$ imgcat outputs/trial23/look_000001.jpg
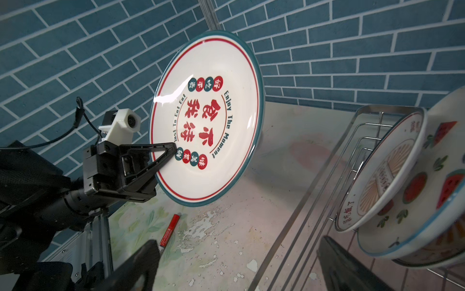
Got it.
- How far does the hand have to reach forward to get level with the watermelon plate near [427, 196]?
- about 6.2 centimeters
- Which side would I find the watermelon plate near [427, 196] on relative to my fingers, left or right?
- right
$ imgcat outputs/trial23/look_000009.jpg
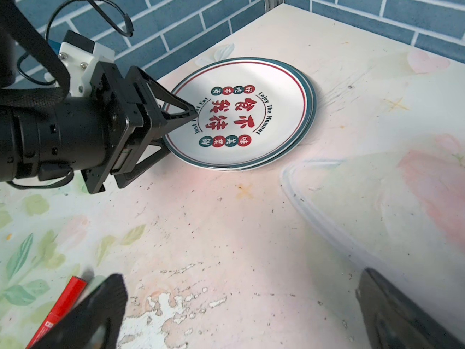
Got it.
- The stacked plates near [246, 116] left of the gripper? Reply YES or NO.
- NO
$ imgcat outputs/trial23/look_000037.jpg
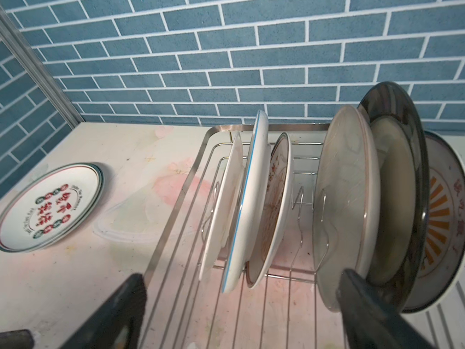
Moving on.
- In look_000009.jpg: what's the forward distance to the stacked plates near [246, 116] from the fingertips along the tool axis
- about 25.7 centimeters
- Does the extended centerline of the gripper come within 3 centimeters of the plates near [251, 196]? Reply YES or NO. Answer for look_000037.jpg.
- NO
